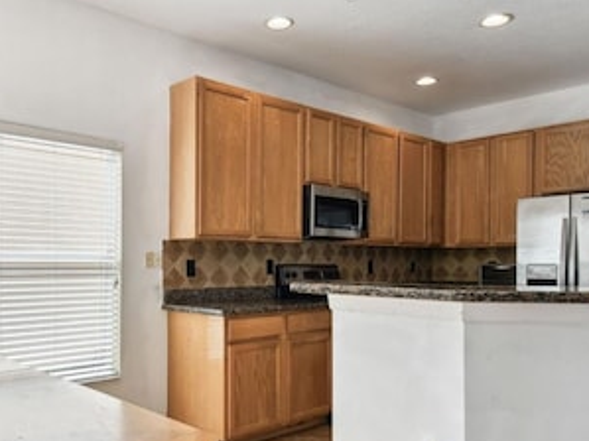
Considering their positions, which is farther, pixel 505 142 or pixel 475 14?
pixel 505 142

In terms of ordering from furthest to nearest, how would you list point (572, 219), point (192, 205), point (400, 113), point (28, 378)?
point (400, 113) > point (572, 219) > point (192, 205) > point (28, 378)

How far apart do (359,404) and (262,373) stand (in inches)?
46.5

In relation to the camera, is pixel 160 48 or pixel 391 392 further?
pixel 160 48

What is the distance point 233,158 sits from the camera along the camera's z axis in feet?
12.3

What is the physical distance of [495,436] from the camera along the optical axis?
7.10 ft

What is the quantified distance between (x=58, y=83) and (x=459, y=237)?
390 cm

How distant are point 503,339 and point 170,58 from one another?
269 centimetres

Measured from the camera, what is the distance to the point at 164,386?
11.7 ft

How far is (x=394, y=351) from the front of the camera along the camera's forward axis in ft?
7.80

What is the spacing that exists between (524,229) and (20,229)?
382cm

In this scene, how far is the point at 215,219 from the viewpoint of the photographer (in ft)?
11.8

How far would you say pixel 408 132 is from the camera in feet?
18.3

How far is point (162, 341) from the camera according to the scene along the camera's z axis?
3.58 meters

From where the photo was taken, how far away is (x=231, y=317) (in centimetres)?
337

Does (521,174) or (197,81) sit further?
(521,174)

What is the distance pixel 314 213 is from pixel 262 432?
160 cm

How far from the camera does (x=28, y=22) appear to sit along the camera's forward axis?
299 cm

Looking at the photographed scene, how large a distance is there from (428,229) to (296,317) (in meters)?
2.16

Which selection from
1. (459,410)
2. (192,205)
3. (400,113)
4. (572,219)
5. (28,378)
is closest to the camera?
(28,378)

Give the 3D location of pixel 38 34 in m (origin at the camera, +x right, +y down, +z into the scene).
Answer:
(-1.44, -1.04, 3.03)

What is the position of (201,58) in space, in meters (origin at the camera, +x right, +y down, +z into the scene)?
(-0.67, -1.12, 3.97)

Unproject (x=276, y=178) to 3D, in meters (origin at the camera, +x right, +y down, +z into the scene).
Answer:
(-0.15, -0.29, 4.04)
